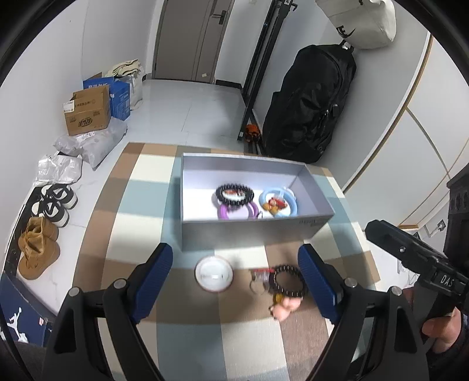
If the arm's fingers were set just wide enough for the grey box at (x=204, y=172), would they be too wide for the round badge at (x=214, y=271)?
yes
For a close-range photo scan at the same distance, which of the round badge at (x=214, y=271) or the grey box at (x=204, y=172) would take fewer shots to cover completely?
the round badge
